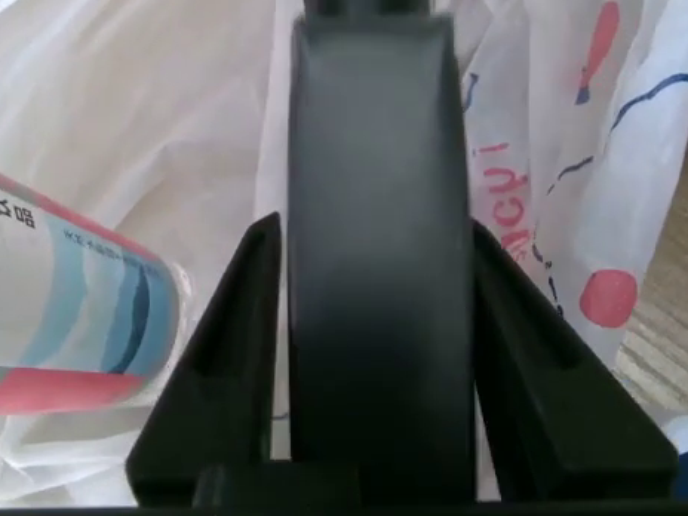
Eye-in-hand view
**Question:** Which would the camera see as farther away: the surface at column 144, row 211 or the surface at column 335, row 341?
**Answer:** I think the surface at column 144, row 211.

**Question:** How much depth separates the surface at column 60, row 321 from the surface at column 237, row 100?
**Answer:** Just about 9.2cm.

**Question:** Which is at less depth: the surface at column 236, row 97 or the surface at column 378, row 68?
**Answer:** The closer one is the surface at column 378, row 68.

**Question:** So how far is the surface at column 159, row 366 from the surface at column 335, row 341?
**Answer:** Around 9.1cm.

